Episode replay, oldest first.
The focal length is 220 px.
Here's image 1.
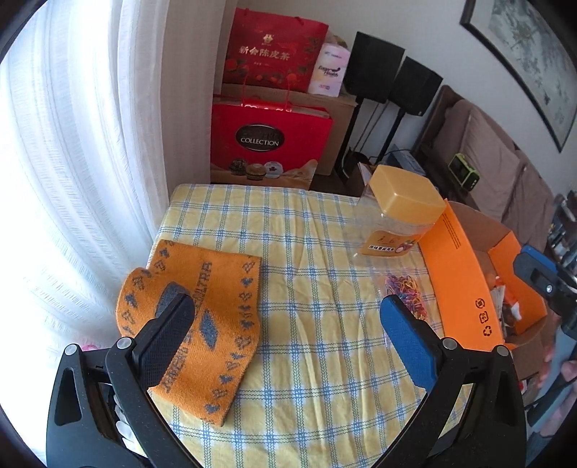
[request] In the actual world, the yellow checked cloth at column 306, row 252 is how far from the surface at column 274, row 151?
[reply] 13.4 inches.
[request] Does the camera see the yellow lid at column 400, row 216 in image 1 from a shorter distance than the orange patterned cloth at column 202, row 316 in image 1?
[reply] No.
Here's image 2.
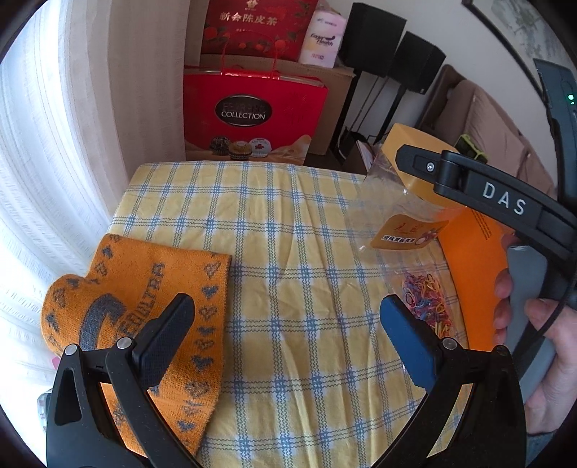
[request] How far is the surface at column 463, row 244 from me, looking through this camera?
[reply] 8.4 inches.
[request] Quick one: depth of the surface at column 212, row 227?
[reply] 8.0 inches.
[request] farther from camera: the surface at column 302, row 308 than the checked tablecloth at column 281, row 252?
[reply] No.
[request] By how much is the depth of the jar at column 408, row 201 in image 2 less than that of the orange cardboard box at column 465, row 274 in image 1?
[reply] 3.1 inches.
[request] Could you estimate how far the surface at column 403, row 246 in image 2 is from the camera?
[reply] 7.7 inches.
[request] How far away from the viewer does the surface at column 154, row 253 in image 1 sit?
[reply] 8.7 inches.
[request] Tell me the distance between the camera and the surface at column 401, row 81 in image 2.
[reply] 23.5 inches.
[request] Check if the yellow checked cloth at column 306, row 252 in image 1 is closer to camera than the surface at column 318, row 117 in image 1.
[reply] Yes.
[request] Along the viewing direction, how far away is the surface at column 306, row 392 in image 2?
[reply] 5.2 inches.
